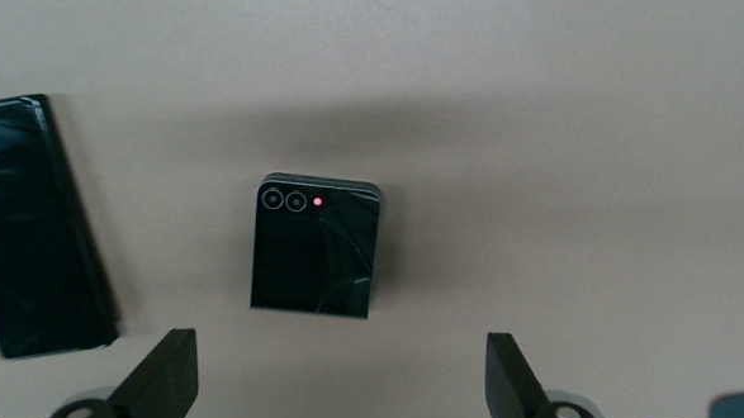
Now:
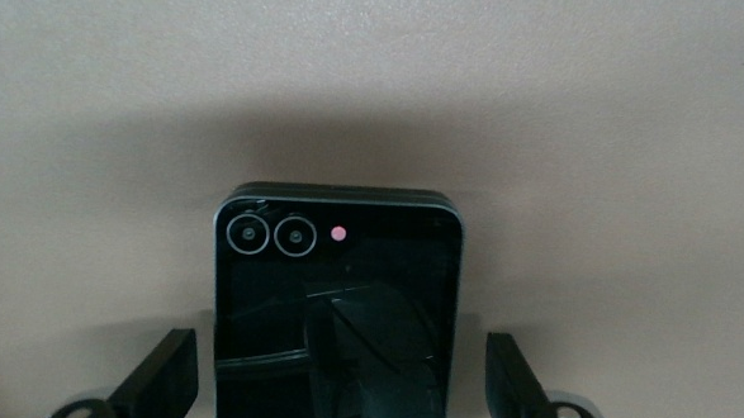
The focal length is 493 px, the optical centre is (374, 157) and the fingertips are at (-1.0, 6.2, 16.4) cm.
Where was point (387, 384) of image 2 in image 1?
[339, 280]
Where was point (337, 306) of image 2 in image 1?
[314, 237]
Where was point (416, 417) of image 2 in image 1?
[354, 299]
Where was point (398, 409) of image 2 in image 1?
[343, 294]
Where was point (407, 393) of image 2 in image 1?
[349, 284]
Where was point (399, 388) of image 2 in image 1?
[345, 281]
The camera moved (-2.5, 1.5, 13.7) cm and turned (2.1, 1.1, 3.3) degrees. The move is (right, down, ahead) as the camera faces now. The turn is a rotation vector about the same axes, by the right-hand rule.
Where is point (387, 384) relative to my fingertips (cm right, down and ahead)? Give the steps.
Same point in image 1: (339, 280)
Lens distortion: small
Without the rotation = (339, 280) rotated by (-2.1, -1.1, -3.3) degrees = (337, 302)
Parallax in y = 302 - 384 = -82 px
Pixels from centre = 302 - 157 = 145 px
Depth = (focal length * move down - pixels from centre * move ahead) / parallax = (493 * 1.5 - 145 * 13.7) / (-82) = (739.5 - 1986.5) / (-82) = -1247 / (-82) = 15.2 cm
Right of the camera = (x - centre x) * depth / focal length = (387 - 374) * 15.2 / 493 = 0.4 cm
Down from the camera = (y - centre y) * depth / focal length = (384 - 157) * 15.2 / 493 = 7.0 cm
Offset = (right, down, depth) - fingertips = (0.4, 7.0, 15.2) - (-1.0, 6.2, 16.4) = (1.4, 0.8, -1.2) cm
Between the fingers? yes
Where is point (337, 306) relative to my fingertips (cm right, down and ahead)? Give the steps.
Same point in image 1: (314, 237)
Lens distortion: small
Without the rotation = (314, 237) rotated by (-2.1, -1.1, -3.3) degrees = (309, 260)
Parallax in y = 260 - 306 = -46 px
Pixels from centre = 260 - 157 = 103 px
Depth = (focal length * move down - pixels from centre * move ahead) / parallax = (493 * 1.5 - 103 * 13.7) / (-46) = (739.5 - 1411.1) / (-46) = -671.6 / (-46) = 14.6 cm
Right of the camera = (x - centre x) * depth / focal length = (337 - 374) * 14.6 / 493 = -1.1 cm
Down from the camera = (y - centre y) * depth / focal length = (306 - 157) * 14.6 / 493 = 4.4 cm
Offset = (right, down, depth) - fingertips = (-1.1, 4.4, 14.6) - (-1.0, 6.2, 16.4) = (-0.1, -1.8, -1.8) cm
Between the fingers? no
